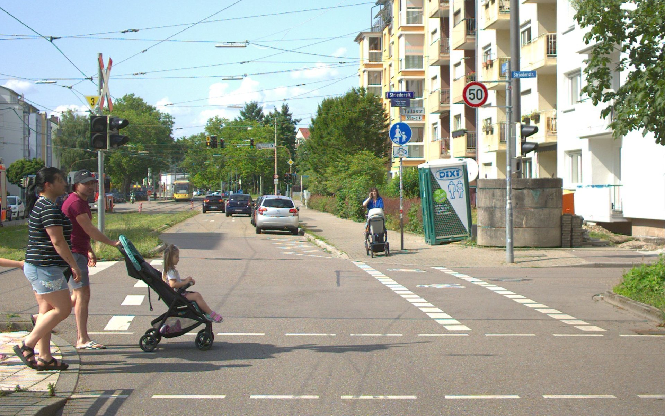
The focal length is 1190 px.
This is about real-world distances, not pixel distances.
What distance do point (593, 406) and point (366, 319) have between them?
19.7ft

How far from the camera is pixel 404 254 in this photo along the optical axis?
1168 inches

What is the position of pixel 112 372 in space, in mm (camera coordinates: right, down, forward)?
(-1799, 1382, 9809)

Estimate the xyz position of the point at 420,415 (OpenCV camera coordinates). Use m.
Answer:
(0.60, 1.40, 7.90)

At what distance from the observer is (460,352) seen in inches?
439

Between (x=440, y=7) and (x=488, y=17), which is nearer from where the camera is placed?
(x=488, y=17)

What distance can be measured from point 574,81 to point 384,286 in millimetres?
24725

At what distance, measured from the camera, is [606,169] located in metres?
39.0

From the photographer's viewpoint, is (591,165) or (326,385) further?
(591,165)

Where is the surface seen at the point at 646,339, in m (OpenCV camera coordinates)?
(3.27, 1.39, 12.26)

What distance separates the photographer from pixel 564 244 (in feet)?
97.8

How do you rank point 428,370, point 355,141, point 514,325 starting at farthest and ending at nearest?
point 355,141 → point 514,325 → point 428,370

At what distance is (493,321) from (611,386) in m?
4.87

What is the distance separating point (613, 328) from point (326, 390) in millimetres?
5352

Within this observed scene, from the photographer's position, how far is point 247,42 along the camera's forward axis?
53736 millimetres

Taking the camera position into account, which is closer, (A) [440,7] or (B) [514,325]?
(B) [514,325]

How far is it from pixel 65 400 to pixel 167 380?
3.66ft

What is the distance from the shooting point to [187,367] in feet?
33.2

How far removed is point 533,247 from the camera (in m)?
29.5

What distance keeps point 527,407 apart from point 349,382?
163 cm

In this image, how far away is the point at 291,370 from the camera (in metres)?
9.84

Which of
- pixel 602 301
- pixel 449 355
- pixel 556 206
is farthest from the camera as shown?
pixel 556 206

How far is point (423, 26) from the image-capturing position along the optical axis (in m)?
75.1
